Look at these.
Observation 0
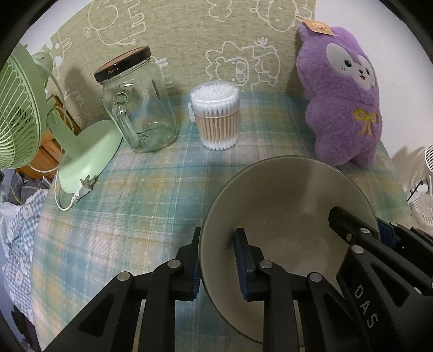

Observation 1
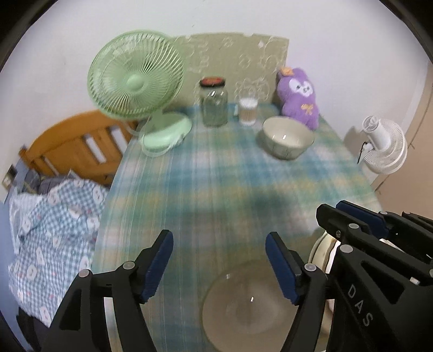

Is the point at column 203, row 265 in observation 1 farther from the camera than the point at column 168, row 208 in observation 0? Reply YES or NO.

YES

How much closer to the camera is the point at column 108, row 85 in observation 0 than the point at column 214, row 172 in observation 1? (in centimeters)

24.7 cm

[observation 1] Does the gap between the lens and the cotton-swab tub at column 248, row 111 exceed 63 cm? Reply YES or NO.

NO

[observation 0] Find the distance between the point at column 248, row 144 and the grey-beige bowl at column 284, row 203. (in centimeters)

11.0 cm

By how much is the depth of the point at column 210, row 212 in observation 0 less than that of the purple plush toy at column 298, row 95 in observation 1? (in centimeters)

30.9 cm

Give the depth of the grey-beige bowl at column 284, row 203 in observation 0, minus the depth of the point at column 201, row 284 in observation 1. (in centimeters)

-10.3 cm

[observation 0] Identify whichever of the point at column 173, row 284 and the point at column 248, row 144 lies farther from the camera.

The point at column 248, row 144

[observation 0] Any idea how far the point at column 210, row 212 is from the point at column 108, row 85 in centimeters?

16.9 cm

